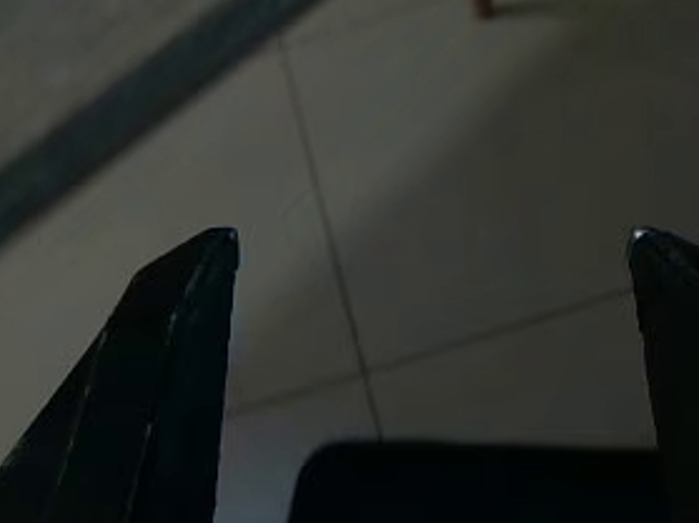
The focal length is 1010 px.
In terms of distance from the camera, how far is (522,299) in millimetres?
1013

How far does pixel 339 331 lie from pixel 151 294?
93.6cm

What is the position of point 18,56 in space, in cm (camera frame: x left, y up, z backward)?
(5.2, 3.2, -15.4)

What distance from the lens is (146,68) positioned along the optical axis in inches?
5.72

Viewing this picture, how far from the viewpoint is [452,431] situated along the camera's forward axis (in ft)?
3.07

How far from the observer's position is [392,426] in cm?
95.2

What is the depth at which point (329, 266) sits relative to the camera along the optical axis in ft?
3.58

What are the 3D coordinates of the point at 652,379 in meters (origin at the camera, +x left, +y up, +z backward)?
(-0.033, -0.012, -0.109)

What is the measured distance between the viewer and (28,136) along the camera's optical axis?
137mm

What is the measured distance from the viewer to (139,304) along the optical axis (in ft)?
0.33

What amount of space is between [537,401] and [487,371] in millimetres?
58

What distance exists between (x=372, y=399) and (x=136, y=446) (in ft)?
2.99

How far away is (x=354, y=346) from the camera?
3.342 ft

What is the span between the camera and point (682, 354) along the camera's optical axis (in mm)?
96

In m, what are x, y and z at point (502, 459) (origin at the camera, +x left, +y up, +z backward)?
(-0.134, -0.171, -0.904)
